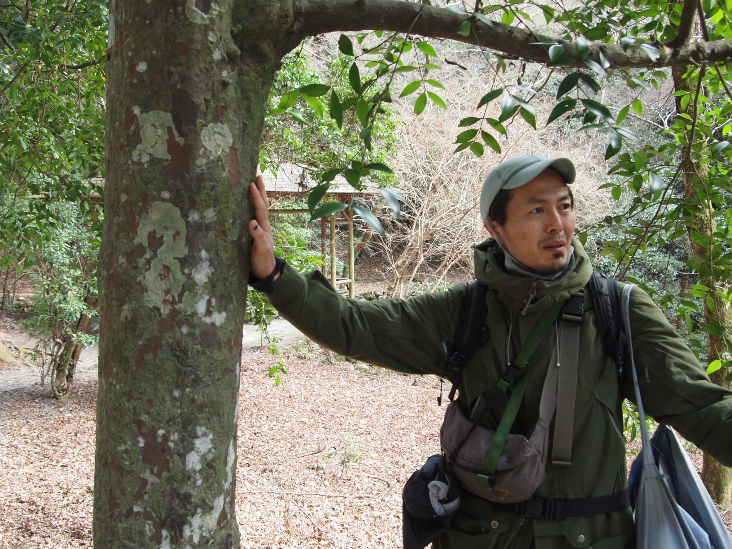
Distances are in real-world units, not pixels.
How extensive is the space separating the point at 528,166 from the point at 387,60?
56cm

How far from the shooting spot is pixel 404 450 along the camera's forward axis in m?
6.65

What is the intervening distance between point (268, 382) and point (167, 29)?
8222 millimetres

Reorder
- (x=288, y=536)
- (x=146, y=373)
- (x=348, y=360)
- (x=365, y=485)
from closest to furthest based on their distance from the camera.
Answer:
1. (x=146, y=373)
2. (x=288, y=536)
3. (x=365, y=485)
4. (x=348, y=360)

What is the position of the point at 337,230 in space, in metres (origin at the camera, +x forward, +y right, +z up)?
(16.67, -0.76, 1.15)

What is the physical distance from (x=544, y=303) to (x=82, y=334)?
5.85 metres

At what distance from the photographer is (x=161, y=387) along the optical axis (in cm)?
123

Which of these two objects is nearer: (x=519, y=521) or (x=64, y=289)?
(x=519, y=521)

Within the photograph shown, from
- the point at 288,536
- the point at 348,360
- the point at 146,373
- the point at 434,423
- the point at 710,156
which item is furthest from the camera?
the point at 348,360

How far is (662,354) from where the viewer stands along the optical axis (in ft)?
5.32

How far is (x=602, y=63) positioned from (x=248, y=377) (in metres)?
8.28

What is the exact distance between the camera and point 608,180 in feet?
43.8

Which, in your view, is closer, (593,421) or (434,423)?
(593,421)

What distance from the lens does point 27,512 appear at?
398 cm

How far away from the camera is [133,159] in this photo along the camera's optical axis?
1.25m

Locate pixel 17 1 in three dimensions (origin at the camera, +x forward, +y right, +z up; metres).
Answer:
(4.09, -2.30, 1.80)

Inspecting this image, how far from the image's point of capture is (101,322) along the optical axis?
1.31m

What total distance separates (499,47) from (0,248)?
3333 millimetres

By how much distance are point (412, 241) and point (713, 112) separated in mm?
8817

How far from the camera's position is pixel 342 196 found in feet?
36.4

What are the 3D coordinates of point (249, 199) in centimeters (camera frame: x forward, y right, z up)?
(140, -26, 17)

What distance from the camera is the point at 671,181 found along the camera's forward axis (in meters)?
2.26
